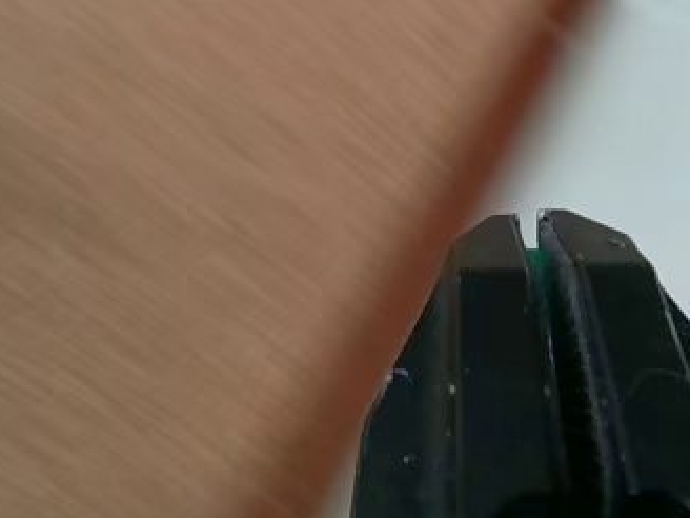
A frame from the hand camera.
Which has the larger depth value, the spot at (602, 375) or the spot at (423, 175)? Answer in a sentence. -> The spot at (423, 175) is further.
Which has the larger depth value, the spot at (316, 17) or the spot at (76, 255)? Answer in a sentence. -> The spot at (316, 17) is further.
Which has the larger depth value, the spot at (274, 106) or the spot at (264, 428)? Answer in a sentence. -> The spot at (274, 106) is further.
